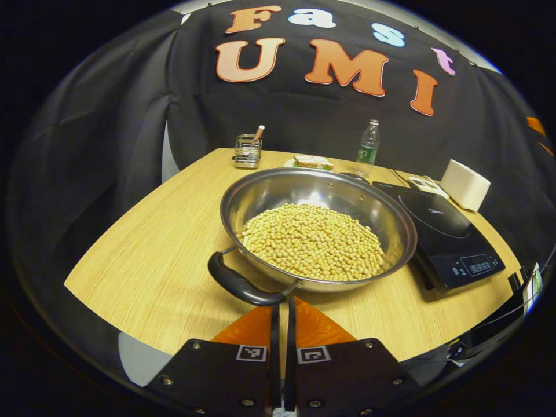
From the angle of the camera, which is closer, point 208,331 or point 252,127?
point 208,331

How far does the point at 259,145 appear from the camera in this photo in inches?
20.32

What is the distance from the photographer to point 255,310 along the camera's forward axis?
118mm

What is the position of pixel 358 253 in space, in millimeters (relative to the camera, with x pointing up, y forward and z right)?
(-71, 233, 111)

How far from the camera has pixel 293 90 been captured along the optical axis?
632 mm

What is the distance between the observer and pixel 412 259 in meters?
0.234

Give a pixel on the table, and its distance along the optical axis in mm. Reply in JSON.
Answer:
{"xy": [155, 254], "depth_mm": 223}

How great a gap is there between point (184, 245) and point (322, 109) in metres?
0.756

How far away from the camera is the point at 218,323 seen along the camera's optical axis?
152mm

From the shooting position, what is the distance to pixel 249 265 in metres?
0.228

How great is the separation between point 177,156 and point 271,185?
0.742 m

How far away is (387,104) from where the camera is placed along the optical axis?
0.566 m

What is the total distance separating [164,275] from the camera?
0.195 metres

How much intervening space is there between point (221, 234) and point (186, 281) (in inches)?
4.16

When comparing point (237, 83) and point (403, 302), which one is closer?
point (403, 302)

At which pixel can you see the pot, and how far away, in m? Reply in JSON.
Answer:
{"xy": [317, 231], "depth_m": 0.270}

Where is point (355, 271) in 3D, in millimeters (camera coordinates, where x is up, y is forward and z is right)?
(-89, 204, 97)

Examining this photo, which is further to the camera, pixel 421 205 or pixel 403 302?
pixel 421 205

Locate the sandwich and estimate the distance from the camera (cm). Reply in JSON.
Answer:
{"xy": [311, 163], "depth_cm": 51.3}

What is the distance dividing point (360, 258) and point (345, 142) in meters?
0.679

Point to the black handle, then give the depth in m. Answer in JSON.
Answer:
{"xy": [240, 284], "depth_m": 0.122}
